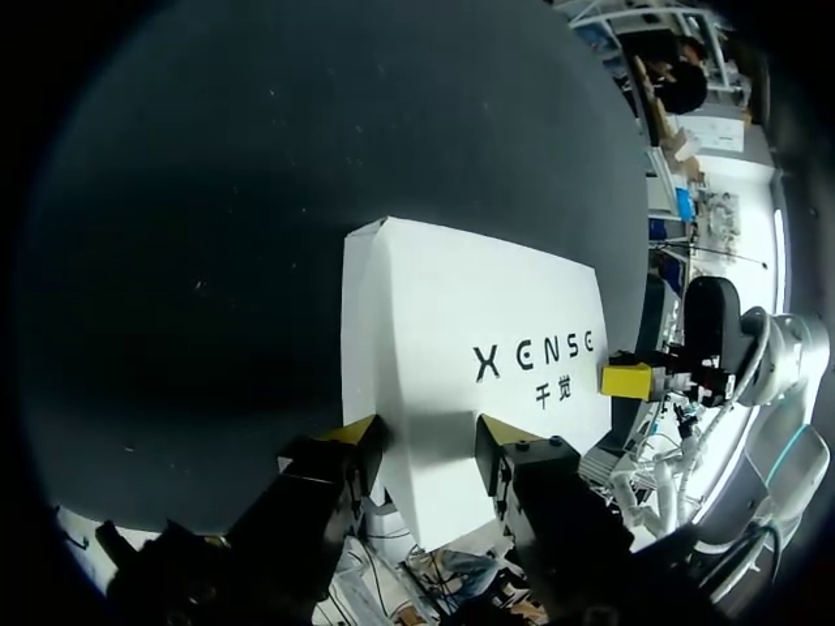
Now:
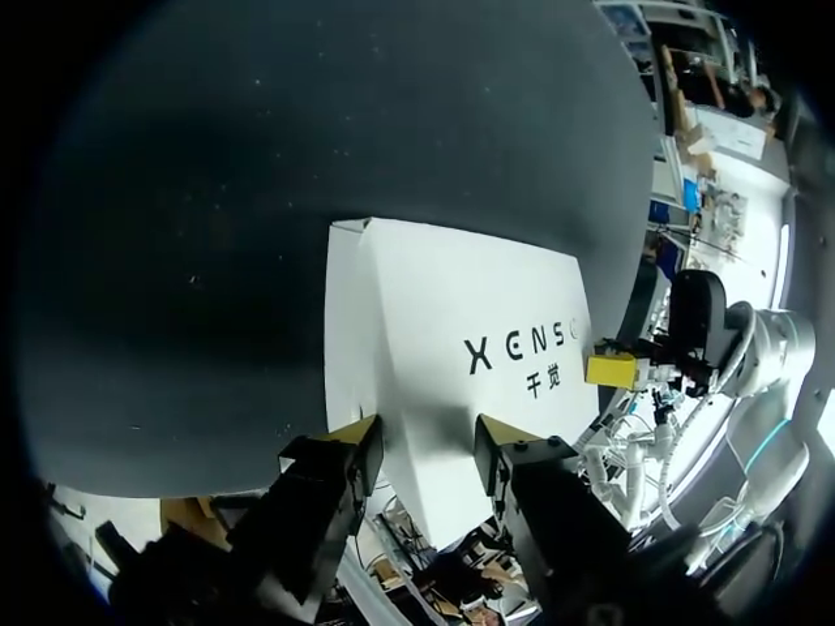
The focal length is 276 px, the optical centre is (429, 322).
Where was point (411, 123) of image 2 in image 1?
[418, 138]
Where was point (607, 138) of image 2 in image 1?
[599, 152]
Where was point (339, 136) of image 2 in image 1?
[352, 148]
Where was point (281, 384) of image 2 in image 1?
[294, 405]
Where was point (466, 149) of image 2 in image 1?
[471, 163]
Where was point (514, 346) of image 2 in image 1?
moved
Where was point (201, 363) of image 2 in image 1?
[206, 377]
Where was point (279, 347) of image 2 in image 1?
[292, 363]
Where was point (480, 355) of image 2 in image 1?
moved
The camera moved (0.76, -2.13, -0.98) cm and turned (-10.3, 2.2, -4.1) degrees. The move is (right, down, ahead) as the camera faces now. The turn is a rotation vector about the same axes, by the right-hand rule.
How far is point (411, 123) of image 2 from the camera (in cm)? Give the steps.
In image 1: (418, 138)
Lens distortion: too large to triangulate
Depth ≈ 12.9 cm
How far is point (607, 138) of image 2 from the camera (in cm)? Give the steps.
In image 1: (599, 152)
Lens distortion: too large to triangulate
Depth ≈ 25.1 cm
